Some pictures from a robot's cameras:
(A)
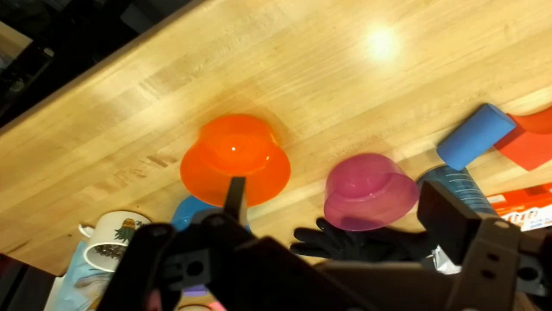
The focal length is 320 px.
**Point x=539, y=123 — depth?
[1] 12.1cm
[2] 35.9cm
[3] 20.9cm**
[2] 35.9cm

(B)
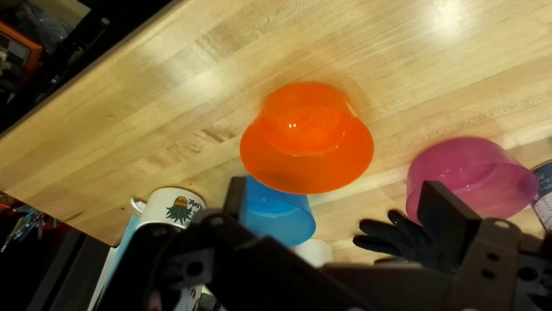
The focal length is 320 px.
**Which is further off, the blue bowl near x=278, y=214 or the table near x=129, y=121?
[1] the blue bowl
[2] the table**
[1] the blue bowl

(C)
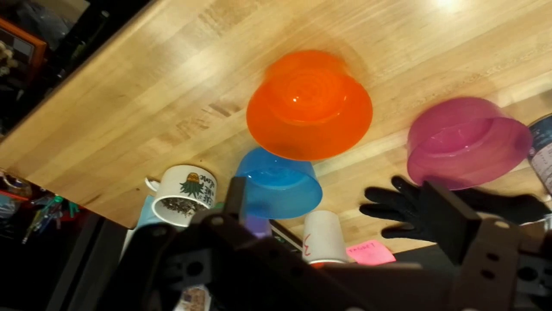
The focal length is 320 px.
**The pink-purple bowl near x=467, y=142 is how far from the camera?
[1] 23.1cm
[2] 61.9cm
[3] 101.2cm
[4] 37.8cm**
[4] 37.8cm

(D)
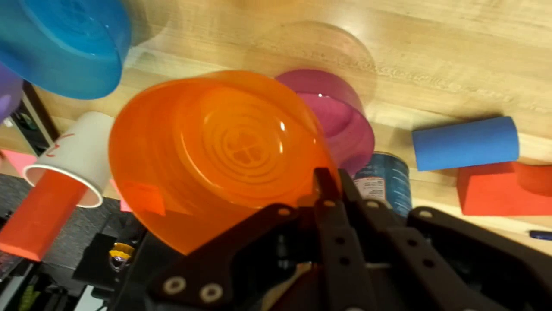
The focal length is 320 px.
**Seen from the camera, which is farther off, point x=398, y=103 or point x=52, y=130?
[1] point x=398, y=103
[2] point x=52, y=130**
[2] point x=52, y=130

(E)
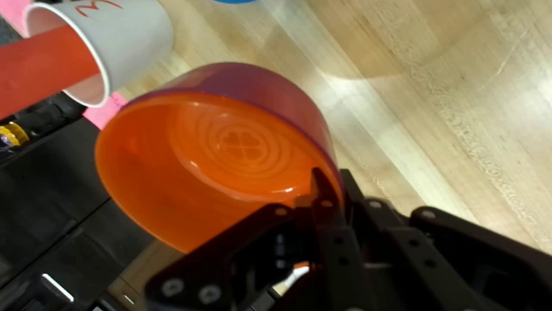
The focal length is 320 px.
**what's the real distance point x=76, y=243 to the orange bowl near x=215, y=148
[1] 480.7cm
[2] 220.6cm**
[2] 220.6cm

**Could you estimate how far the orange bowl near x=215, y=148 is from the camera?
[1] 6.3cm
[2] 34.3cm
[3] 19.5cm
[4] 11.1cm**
[3] 19.5cm

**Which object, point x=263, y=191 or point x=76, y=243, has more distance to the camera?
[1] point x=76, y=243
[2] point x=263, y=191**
[1] point x=76, y=243

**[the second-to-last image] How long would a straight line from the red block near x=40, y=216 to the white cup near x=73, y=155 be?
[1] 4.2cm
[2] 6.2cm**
[2] 6.2cm

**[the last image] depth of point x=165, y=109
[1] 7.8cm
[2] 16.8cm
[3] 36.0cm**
[2] 16.8cm

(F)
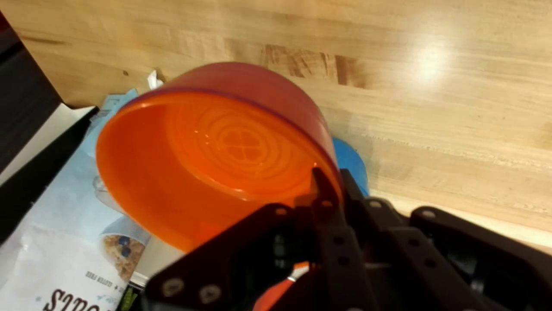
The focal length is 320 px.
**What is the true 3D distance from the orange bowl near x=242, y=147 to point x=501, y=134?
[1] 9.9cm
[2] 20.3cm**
[2] 20.3cm

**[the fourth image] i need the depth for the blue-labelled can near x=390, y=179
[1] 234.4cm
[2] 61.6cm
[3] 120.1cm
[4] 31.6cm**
[4] 31.6cm

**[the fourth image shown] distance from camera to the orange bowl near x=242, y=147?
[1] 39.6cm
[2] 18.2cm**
[2] 18.2cm

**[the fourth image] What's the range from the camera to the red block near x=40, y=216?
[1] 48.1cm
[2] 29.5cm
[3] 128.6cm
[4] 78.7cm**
[2] 29.5cm

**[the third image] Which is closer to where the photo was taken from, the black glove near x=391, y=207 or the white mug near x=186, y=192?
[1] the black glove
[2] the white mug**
[2] the white mug

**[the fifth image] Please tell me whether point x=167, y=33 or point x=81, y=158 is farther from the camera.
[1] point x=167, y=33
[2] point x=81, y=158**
[2] point x=81, y=158

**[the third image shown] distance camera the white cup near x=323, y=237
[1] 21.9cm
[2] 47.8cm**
[2] 47.8cm

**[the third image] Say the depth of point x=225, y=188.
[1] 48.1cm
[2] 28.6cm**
[1] 48.1cm

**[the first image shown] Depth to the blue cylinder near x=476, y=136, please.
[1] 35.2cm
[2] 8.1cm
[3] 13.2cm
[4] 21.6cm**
[1] 35.2cm

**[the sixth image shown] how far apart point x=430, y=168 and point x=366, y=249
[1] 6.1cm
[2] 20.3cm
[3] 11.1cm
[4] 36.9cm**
[2] 20.3cm

